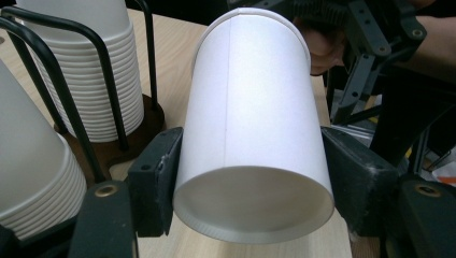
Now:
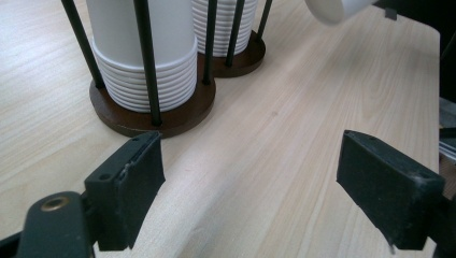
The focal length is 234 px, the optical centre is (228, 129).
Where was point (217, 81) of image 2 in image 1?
[115, 169]
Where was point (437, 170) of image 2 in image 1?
hidden
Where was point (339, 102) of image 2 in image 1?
hidden
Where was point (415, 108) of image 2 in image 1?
hidden
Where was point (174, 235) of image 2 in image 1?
out of view
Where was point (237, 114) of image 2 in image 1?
hidden
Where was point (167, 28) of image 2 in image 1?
[10, 166]
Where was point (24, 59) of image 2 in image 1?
out of view
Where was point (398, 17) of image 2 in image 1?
hidden
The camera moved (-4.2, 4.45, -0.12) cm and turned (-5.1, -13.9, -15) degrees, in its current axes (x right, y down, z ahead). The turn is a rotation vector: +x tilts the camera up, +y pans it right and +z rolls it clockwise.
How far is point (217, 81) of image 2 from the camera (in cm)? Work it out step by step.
In image 1: (115, 169)
Lens distortion: small
Without the rotation = (115, 169) rotated by (5.1, 13.9, 15) degrees = (176, 125)
Disparity in y = 125 - 81 = 44 px
Pixels from centre = 125 - 129 = -4 px
Depth = (focal length * move down - pixels from centre * move ahead) / disparity = (234 * 4.45 - (-4) * (-0.12)) / 44 = (1041.3 - 0.48) / 44 = 1040.82 / 44 = 23.7 cm
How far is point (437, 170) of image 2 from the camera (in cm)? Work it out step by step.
In image 1: hidden, so can't triangulate
Depth by eye ≈ 21.2 cm
